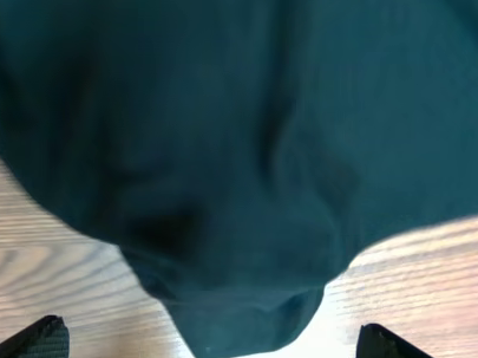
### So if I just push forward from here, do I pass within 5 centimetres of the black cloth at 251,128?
Yes

